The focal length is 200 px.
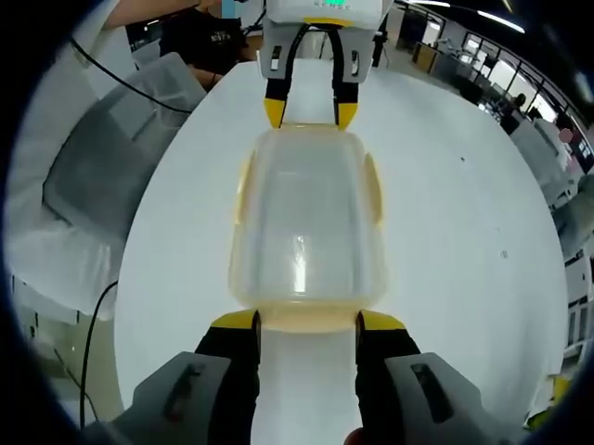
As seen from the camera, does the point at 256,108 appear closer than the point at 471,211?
No

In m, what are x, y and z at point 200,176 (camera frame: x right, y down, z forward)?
(-0.150, -0.071, 0.248)

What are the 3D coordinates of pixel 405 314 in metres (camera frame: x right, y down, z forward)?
(0.106, 0.094, 0.173)

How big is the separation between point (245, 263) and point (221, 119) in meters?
0.300

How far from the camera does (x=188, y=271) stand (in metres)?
0.188

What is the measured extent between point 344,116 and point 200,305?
0.806 ft

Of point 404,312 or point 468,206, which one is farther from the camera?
point 468,206

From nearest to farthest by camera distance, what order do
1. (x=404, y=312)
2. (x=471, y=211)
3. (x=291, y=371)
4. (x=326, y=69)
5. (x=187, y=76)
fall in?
(x=291, y=371)
(x=404, y=312)
(x=471, y=211)
(x=187, y=76)
(x=326, y=69)

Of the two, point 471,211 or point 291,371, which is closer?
point 291,371

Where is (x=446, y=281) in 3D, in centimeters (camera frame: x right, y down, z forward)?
(17.4, 6.8, 18.8)

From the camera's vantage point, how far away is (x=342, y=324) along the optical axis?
110 millimetres

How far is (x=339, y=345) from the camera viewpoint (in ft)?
0.530

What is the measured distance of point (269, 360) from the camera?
0.153 metres

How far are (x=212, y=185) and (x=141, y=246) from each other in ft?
0.435

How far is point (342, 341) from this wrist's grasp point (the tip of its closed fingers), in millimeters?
71

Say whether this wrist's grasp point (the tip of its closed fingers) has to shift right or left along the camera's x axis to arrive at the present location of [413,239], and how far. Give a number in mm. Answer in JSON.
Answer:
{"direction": "right", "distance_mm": 121}

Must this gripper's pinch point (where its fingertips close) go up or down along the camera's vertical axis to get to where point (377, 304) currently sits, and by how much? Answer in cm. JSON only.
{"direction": "down", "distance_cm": 2.5}

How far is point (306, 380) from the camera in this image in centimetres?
14.4

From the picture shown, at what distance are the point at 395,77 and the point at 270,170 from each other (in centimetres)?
63.7

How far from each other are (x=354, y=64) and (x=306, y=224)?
164mm

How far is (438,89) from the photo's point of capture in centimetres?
50.7

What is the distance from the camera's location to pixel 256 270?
16.8 centimetres

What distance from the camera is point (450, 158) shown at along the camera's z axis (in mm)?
290

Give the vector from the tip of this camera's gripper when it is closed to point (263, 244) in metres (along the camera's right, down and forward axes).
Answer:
(-0.050, -0.038, 0.053)

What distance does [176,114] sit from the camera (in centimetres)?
32.7

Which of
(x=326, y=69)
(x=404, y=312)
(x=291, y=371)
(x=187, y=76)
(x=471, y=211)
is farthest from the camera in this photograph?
(x=326, y=69)

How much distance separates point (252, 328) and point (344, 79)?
203mm
